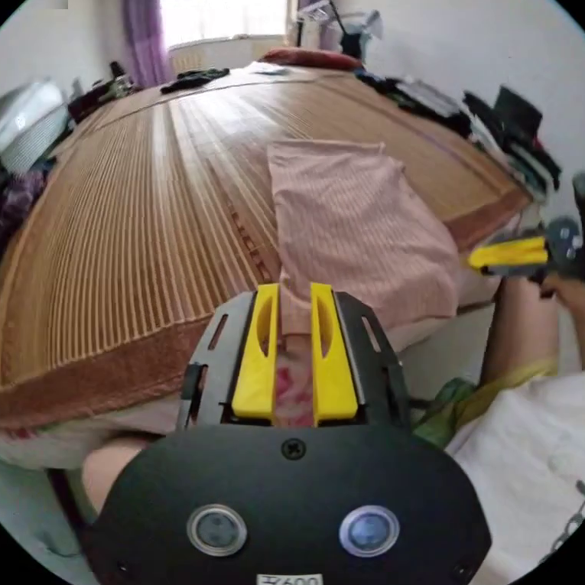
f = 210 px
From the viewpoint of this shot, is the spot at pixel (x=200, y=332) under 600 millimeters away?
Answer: Yes.
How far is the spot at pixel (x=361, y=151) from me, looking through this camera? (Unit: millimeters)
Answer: 563 millimeters.
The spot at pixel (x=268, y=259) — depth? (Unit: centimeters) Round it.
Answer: 38 centimeters.
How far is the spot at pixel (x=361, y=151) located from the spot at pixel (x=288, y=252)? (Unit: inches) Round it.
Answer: 19 inches.
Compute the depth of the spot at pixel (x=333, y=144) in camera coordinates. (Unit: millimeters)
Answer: 557 millimeters.
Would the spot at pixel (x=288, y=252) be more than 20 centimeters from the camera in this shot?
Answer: Yes.
